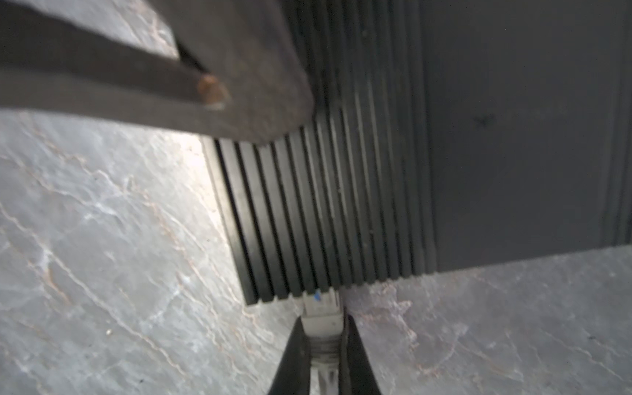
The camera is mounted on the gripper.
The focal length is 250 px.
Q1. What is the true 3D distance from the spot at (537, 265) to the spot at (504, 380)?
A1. The distance is about 5.1cm.

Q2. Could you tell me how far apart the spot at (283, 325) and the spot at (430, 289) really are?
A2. Somewhere around 5.9cm.

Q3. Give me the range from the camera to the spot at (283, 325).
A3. Close to 10.1cm.

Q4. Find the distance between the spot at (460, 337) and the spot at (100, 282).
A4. Roughly 14.4cm.

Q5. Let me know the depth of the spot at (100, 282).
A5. The spot at (100, 282) sits about 9.9cm away.

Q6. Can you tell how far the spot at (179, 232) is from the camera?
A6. It's about 9.2cm away.

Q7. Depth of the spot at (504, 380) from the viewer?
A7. It's 10.4cm away.

